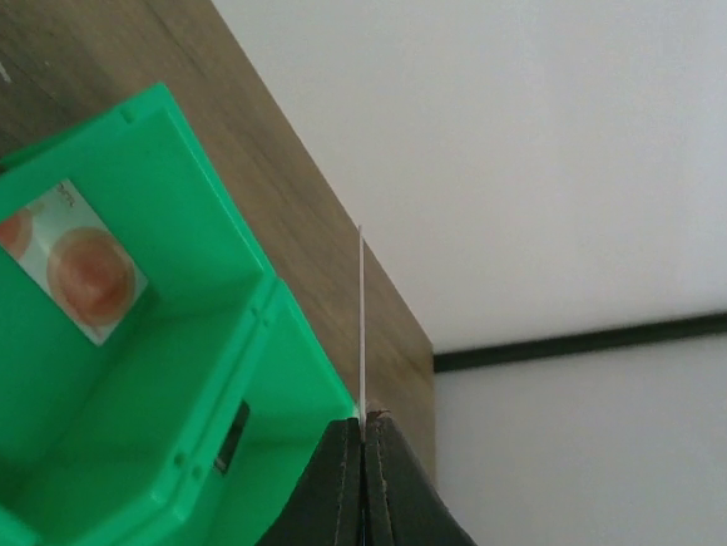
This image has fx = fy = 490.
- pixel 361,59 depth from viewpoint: 0.48 metres
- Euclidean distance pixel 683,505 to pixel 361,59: 0.70 metres
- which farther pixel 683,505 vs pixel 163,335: pixel 683,505
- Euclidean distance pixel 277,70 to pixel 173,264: 0.29 metres
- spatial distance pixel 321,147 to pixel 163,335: 0.36 metres
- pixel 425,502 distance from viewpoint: 0.06 metres
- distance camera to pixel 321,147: 0.57 metres
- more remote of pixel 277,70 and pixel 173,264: pixel 277,70
